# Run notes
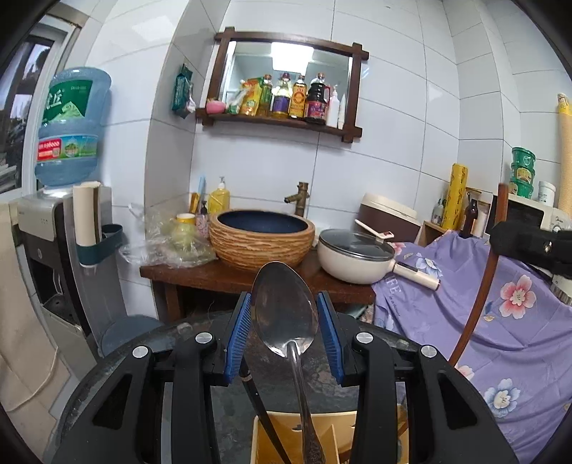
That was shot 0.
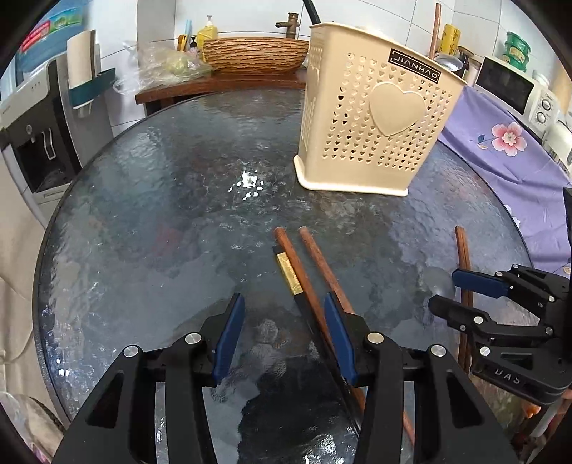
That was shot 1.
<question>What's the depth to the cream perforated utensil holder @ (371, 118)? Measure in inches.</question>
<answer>5.9 in</answer>
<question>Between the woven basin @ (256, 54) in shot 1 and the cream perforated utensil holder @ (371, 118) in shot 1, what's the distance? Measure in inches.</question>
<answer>23.1 in</answer>
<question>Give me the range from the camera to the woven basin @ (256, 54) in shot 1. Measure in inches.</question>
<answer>18.8 in</answer>
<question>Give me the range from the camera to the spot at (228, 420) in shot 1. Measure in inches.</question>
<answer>3.5 in</answer>
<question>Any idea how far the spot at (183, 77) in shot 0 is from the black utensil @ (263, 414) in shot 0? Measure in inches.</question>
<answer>36.5 in</answer>
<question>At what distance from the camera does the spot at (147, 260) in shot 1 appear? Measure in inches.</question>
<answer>5.7 in</answer>
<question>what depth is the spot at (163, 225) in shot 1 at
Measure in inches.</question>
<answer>6.5 in</answer>
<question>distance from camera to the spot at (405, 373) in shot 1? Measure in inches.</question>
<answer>2.4 in</answer>
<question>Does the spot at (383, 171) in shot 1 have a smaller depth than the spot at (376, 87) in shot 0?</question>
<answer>Yep</answer>
